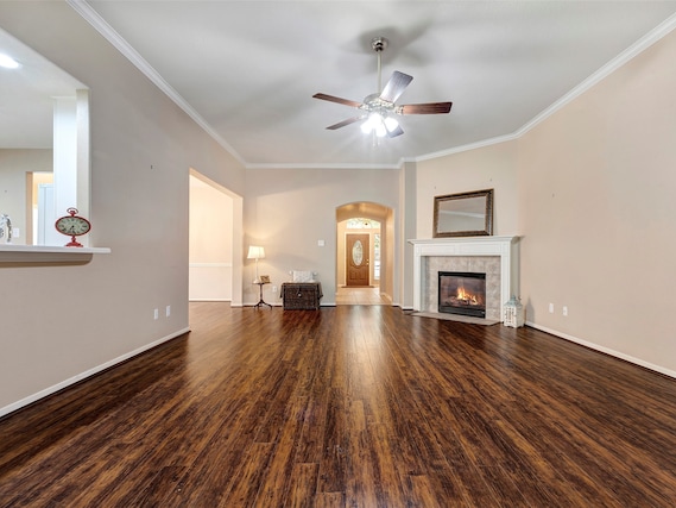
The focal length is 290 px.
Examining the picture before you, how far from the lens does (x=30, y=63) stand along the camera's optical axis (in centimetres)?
207

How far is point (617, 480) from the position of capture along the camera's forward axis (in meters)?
1.37

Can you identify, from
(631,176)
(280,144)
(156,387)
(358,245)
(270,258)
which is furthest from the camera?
(358,245)

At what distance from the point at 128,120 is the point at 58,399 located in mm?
2503

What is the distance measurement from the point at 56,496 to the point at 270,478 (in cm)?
90

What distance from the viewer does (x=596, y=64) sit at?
3057 mm

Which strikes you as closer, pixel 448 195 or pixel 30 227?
pixel 30 227

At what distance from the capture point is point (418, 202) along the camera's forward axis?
5.98 metres

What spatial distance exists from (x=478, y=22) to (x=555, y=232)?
9.38ft

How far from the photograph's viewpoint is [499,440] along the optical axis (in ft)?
5.48

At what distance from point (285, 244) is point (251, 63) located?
3.79 m

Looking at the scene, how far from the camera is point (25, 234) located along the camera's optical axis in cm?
274

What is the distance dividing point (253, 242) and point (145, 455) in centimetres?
507

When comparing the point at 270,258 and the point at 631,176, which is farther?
the point at 270,258

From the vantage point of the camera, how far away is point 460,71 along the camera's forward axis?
10.3ft

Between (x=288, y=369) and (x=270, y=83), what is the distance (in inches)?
122

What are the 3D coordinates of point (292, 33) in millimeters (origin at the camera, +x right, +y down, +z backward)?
(-403, -1962, -2625)

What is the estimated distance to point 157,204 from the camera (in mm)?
3412

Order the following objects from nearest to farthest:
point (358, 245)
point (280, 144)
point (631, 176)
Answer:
1. point (631, 176)
2. point (280, 144)
3. point (358, 245)

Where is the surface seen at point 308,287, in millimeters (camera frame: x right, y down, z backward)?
(-599, 670, -5916)

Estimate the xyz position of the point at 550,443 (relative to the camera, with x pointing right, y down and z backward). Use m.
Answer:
(1.20, 1.07, -1.65)

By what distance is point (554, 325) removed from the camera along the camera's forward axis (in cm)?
398
